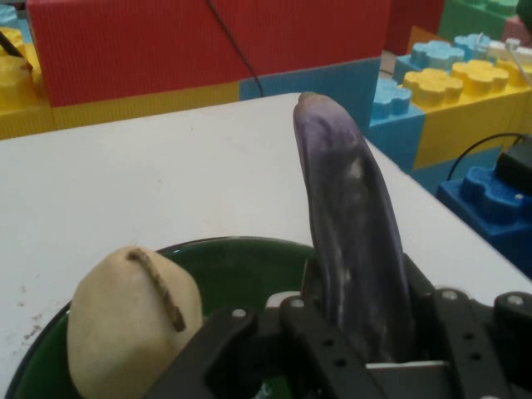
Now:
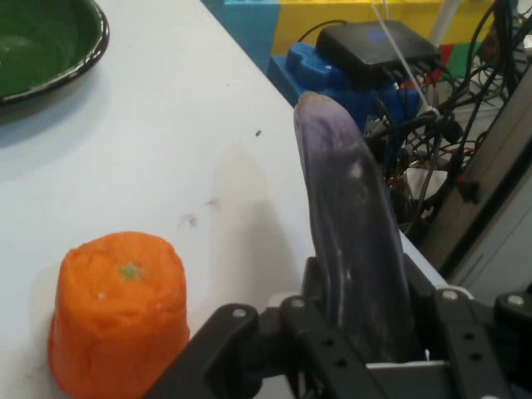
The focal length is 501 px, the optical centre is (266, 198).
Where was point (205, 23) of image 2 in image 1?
[482, 257]
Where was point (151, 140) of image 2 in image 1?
out of view
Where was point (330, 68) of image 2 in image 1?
[521, 197]
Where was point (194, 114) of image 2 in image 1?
out of view
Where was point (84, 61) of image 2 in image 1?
out of view
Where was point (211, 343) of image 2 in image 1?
on the gripper
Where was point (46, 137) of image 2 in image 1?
out of view
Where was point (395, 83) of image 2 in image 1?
out of view
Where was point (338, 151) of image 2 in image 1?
moved
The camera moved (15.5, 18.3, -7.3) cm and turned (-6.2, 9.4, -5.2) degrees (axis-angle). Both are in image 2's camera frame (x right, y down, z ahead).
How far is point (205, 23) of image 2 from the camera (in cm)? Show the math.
Same point in image 1: (482, 257)
Lens distortion: small
With the camera's turn undone = (482, 257) rotated by (6.2, -9.4, 5.2) degrees = (386, 215)
Shift in y = 215 - 23 = 192 px
Pixels from centre = 215 - 198 = 17 px
Depth = (focal length * move down - pixels from centre * move ahead) / shift = (501 * 18.3 - 17 * (-7.3)) / 192 = (9168.3 - (-124.1)) / 192 = 9292.4 / 192 = 48.4 cm
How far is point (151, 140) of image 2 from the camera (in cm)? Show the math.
Same point in image 1: out of view, so can't triangulate
Depth by eye ≈ 33.9 cm
